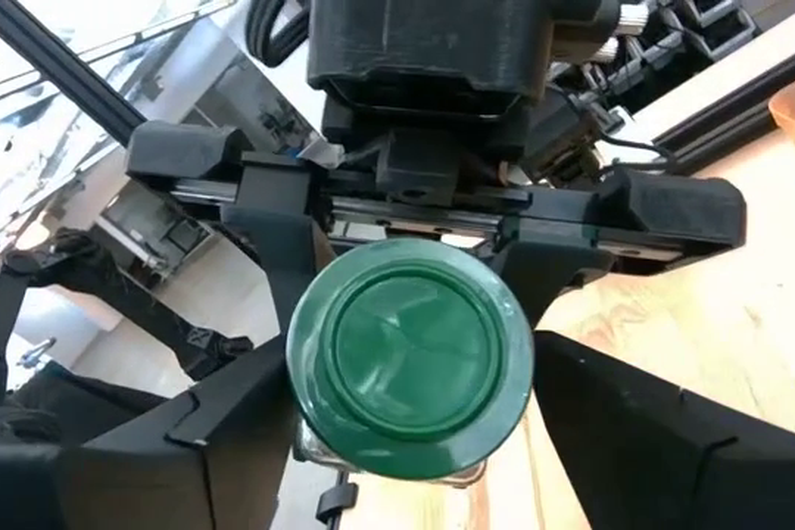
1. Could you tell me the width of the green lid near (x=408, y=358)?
4.2 centimetres.
